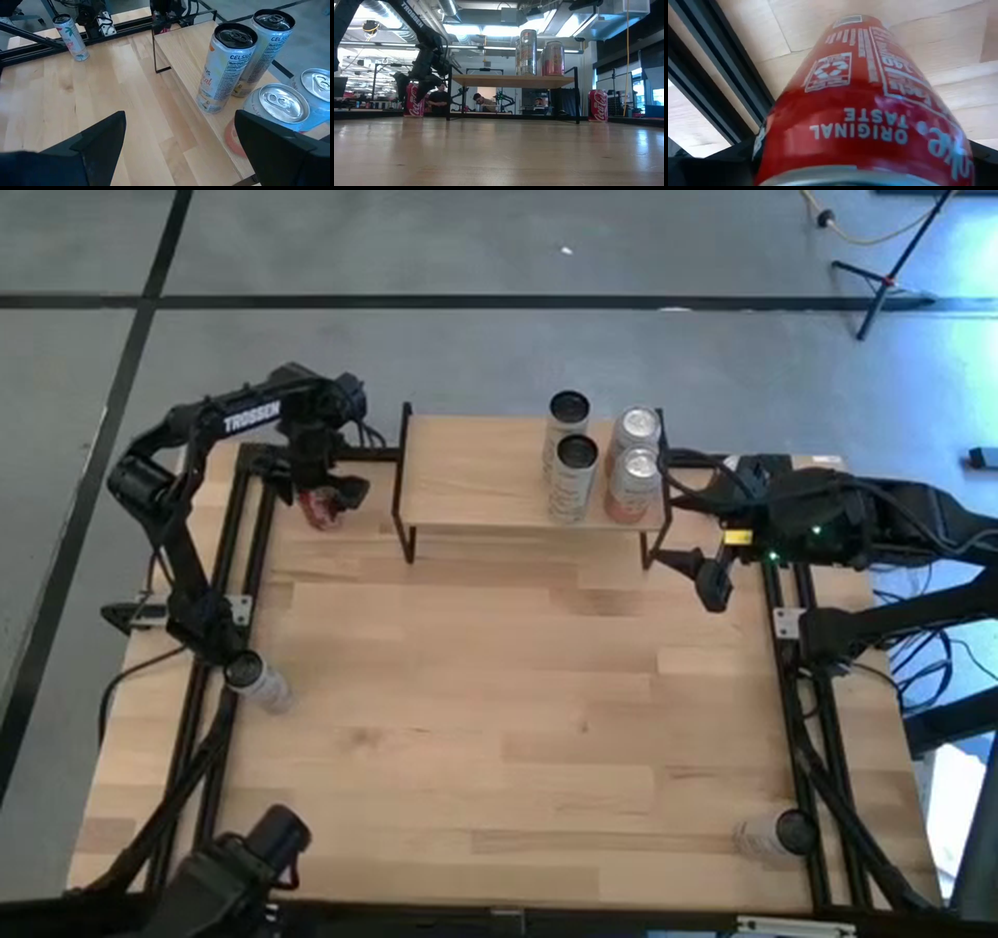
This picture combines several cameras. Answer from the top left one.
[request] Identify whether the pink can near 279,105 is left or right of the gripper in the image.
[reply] right
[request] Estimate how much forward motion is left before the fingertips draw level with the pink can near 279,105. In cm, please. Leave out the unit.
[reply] 7.4
